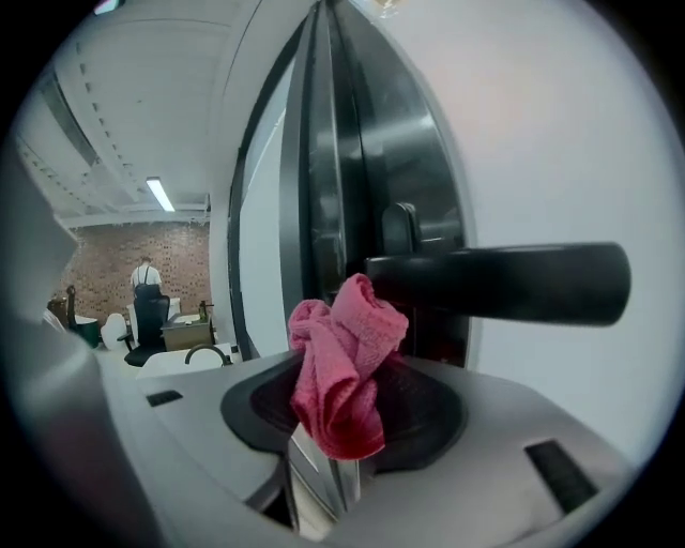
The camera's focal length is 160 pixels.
depth to the spot at (335,240) = 0.144 meters
measured depth of the spot at (297,224) = 0.170 meters
distance from camera to the spot at (311,181) = 0.169 meters
the spot at (368,165) distance from viewpoint = 0.150 meters
the spot at (300,169) range from camera = 0.170 meters
depth of the spot at (245,143) = 1.449 meters
the spot at (217,278) z distance from camera = 2.207 meters
